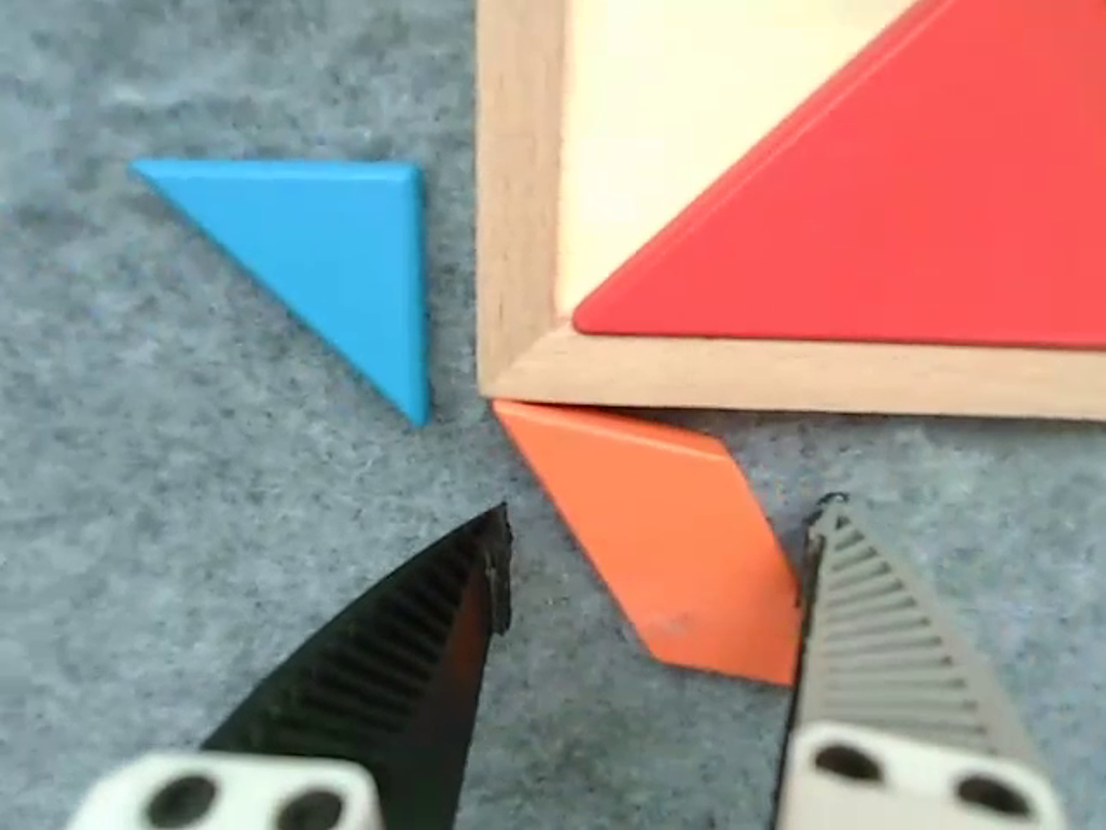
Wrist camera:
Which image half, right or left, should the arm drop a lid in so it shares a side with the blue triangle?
left

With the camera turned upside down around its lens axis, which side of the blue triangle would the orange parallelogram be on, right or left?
left

